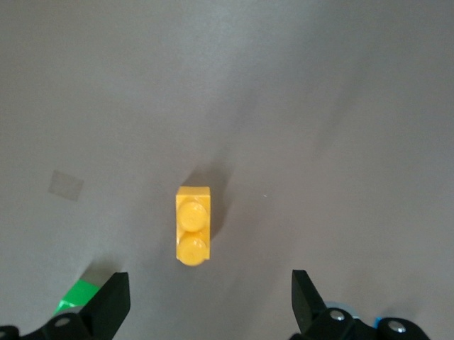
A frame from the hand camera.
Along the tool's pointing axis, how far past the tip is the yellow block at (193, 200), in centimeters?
9 cm.
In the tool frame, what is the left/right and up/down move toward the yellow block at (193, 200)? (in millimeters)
22 mm left; 31 mm up.
